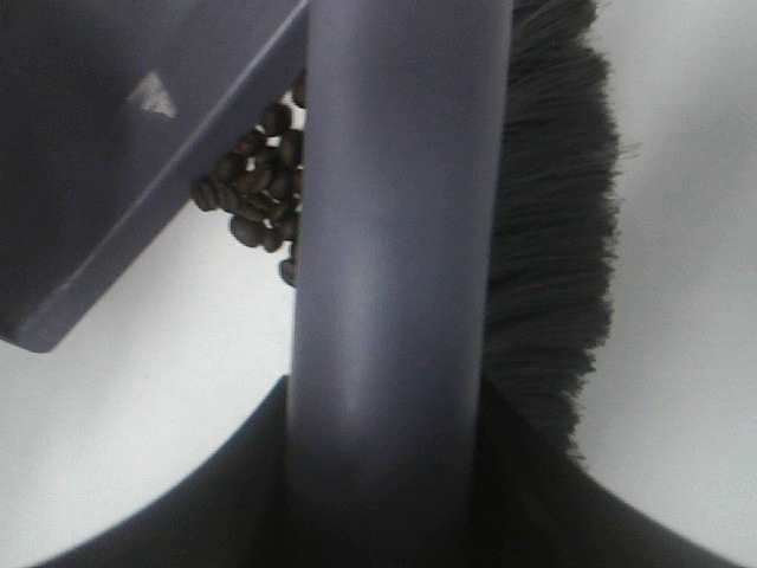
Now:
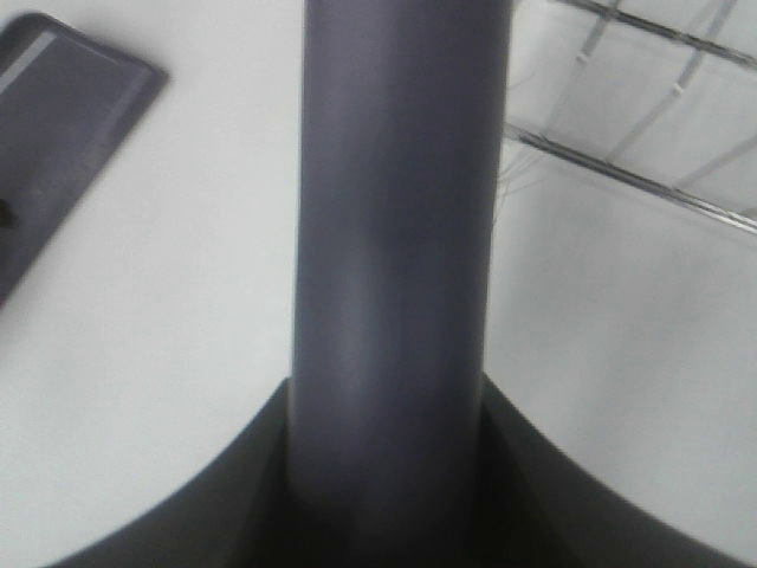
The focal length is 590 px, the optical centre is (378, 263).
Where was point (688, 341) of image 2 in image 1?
out of view
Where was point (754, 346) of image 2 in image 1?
out of view
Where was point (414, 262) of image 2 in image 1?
moved
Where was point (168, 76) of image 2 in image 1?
out of view
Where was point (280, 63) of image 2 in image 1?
out of view
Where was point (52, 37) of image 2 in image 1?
out of view
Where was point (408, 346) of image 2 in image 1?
moved
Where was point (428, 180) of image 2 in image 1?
moved
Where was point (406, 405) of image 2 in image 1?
moved
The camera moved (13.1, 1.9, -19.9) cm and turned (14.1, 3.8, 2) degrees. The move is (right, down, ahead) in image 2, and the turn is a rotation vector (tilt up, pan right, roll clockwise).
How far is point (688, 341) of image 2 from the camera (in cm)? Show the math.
Match in image 1: out of view, so can't triangulate
Depth by eye ≈ 31.0 cm
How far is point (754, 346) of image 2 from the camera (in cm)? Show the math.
Match in image 1: out of view, so can't triangulate
Depth by eye ≈ 30.6 cm
